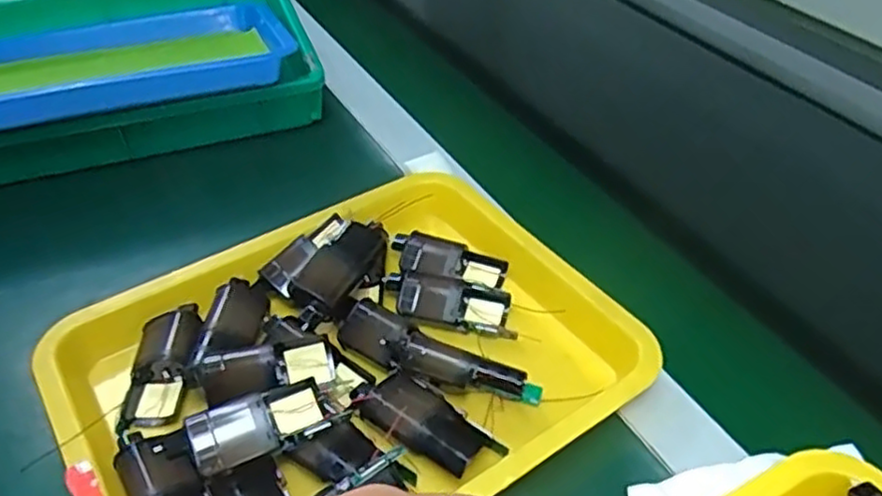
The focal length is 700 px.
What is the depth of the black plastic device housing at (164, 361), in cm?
45.7
